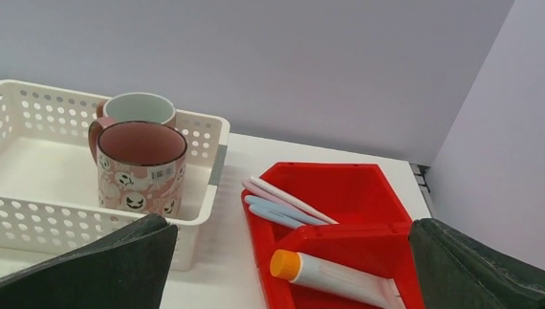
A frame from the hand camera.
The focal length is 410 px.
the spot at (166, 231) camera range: 14 cm
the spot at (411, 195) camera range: 64 cm
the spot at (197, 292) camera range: 43 cm
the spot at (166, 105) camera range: 52 cm
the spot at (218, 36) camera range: 63 cm
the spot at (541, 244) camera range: 46 cm
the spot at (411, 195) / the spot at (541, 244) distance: 21 cm
